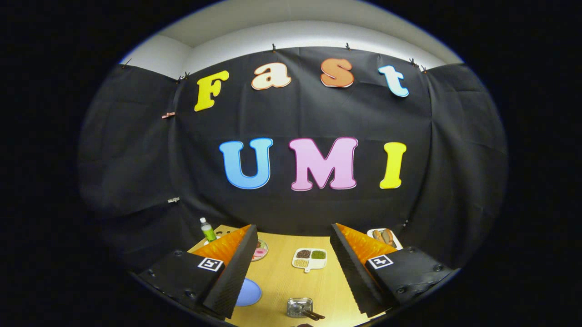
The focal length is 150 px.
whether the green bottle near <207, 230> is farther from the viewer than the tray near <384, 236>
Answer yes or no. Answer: Yes.
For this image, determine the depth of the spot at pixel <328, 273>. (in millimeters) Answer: That's 473 millimeters.
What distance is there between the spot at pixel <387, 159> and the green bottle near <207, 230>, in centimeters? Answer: approx 106 centimeters
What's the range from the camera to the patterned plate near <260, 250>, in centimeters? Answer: The patterned plate near <260, 250> sits about 66 centimeters away.
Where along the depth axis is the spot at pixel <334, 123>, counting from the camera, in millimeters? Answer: About 692 millimeters.
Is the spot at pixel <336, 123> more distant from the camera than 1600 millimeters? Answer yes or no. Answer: No.
